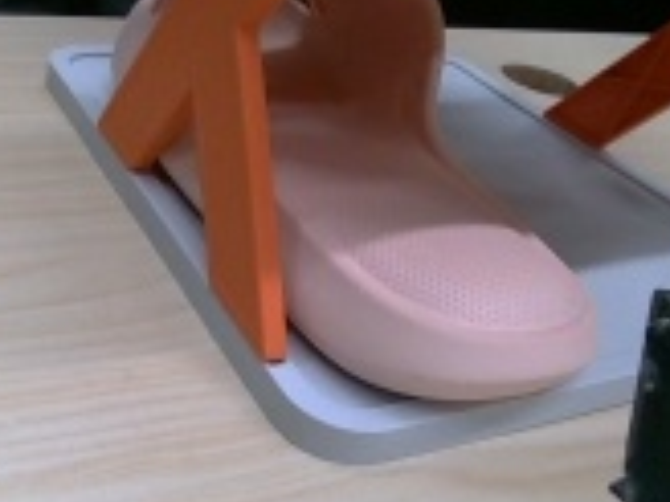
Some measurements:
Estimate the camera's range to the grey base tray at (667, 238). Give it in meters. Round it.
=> About 0.38 meters.
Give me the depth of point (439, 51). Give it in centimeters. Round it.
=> About 32 centimeters from the camera.
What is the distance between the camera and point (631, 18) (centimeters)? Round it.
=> The depth is 152 centimeters.
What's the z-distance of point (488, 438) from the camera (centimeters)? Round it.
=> 26 centimeters from the camera.
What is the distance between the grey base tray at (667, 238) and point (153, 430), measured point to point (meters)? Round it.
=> Estimated: 0.24 meters.
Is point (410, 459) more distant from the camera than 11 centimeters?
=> Yes.
